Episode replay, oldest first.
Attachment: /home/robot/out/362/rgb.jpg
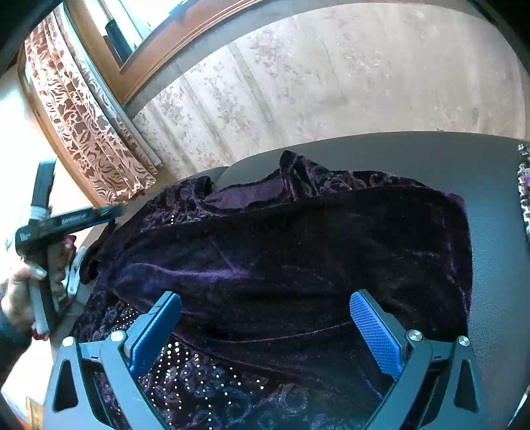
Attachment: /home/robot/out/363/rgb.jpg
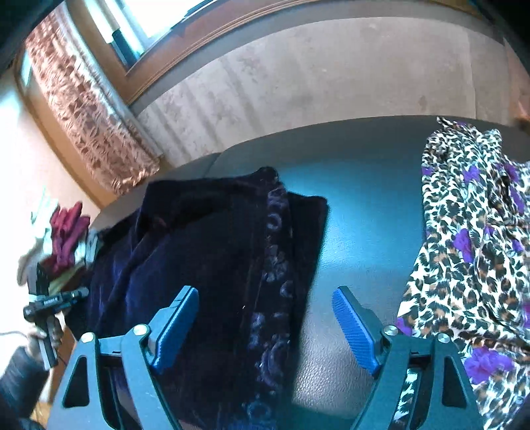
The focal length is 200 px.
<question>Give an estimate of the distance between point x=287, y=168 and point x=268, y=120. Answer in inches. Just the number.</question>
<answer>13.9</answer>
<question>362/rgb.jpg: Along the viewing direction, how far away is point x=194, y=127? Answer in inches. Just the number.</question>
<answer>20.8</answer>
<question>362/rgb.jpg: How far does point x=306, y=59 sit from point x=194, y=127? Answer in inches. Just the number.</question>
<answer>14.7</answer>
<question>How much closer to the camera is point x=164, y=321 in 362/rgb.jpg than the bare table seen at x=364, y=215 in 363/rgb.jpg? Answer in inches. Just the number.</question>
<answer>4.2</answer>
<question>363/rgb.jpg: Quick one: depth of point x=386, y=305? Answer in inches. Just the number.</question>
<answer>4.9</answer>
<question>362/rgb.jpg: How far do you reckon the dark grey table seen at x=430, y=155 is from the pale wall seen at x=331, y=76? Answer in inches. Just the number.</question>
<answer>11.1</answer>
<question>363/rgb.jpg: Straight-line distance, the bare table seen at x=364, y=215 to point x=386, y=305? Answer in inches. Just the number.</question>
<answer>3.8</answer>
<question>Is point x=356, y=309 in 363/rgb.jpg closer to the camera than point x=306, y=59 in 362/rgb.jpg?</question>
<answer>yes</answer>
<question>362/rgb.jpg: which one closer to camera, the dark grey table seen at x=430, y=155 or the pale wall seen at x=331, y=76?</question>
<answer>dark grey table</answer>
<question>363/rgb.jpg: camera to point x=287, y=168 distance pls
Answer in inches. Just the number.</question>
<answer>12.2</answer>
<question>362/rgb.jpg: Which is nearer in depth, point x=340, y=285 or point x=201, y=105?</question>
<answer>point x=340, y=285</answer>
